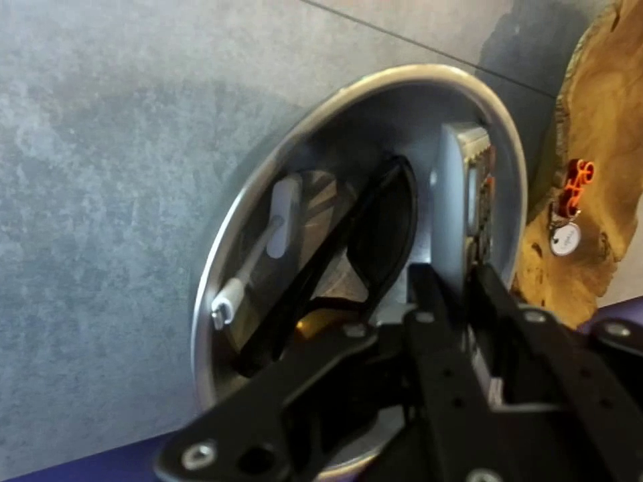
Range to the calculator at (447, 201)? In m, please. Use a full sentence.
From the viewpoint of this photo, the calculator at (447, 201) is 0.156 m away.
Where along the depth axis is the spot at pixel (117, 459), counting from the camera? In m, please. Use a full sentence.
The depth of the spot at pixel (117, 459) is 0.245 m.
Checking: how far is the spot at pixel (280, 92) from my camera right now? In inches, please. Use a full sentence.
From where the picture was taken, the spot at pixel (280, 92) is about 9.2 in away.
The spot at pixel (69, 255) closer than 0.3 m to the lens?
Yes.
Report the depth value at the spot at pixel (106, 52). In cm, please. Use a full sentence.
Seen from the camera, the spot at pixel (106, 52) lies at a depth of 18.8 cm.
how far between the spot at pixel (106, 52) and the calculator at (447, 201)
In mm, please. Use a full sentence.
A string stretched from the spot at pixel (106, 52) to the calculator at (447, 201) would measure 135 mm.
